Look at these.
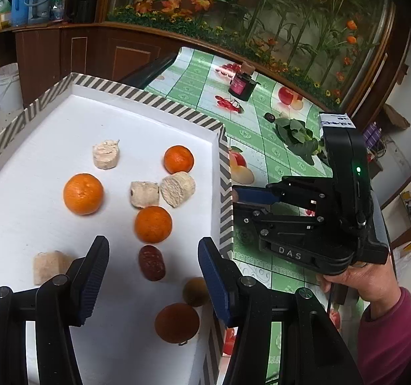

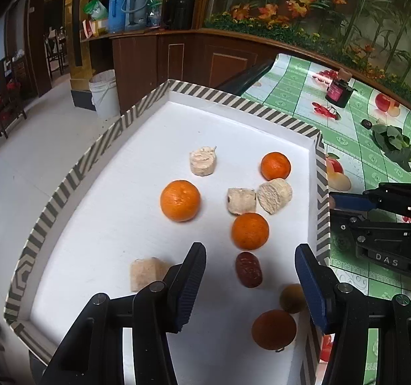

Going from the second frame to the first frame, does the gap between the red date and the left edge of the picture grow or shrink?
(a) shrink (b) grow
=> (a) shrink
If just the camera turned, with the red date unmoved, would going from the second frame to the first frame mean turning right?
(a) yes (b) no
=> (a) yes
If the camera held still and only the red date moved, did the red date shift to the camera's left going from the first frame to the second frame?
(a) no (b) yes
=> (a) no
